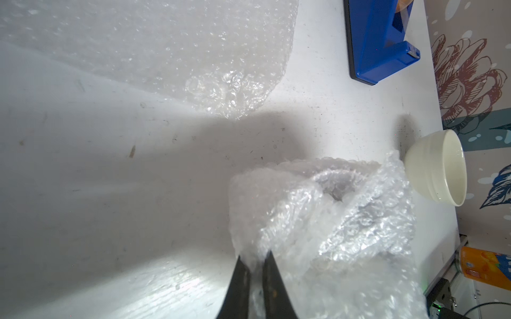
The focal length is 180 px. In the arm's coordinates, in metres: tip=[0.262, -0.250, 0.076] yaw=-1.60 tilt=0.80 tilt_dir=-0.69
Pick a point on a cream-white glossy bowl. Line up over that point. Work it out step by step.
Cream-white glossy bowl: pixel (435, 166)
Where the gripper would land: (215, 231)
Error right in the picture ≈ 0.316 m
Error up in the picture ≈ 0.057 m
Picture right, in the arm's axes = (cos(yaw), sin(yaw)) = (cos(-1.60), sin(-1.60)) = (-0.029, -1.000)
Picture up, in the arm's axes = (-sin(yaw), cos(yaw)) = (1.000, -0.029)
Move = error right · picture right + error up · picture up = 0.316 · (-0.029, -1.000) + 0.057 · (1.000, -0.029) = (0.048, -0.318) m
New position = tip + move = (0.262, -0.250) + (0.048, -0.318) = (0.310, -0.568) m
Length of the move = √(0.048² + (-0.318)²) = 0.322 m
Already lined up (within 0.02 m)? 0.322 ≥ 0.02, so no
